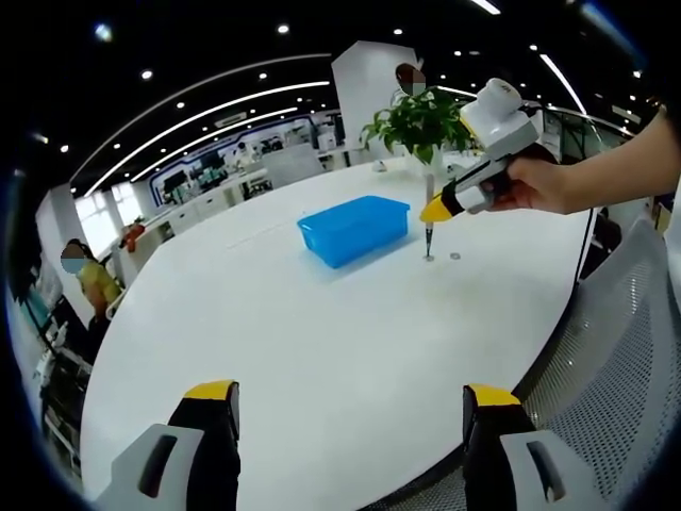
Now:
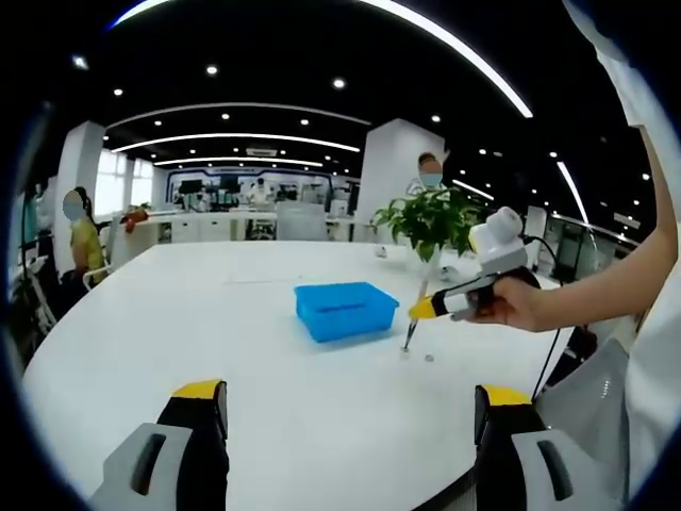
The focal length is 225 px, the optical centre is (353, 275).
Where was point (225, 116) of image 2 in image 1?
[180, 105]
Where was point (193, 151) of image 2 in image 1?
[163, 150]
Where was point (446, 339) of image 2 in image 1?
[468, 237]
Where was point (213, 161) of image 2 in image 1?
[187, 149]
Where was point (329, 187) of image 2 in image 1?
[311, 126]
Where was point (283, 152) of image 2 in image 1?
[253, 111]
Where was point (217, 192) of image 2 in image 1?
[202, 173]
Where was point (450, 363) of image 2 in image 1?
[478, 258]
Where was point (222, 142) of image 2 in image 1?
[188, 128]
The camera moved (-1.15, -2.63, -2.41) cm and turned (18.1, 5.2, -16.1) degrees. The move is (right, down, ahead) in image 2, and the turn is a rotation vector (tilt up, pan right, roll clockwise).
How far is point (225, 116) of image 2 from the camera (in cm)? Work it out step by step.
Match in image 1: (180, 105)
Lens distortion: too large to triangulate
Depth ≈ 266.3 cm
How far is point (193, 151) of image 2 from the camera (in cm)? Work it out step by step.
Match in image 1: (163, 150)
Lens distortion: too large to triangulate
Depth ≈ 412.3 cm
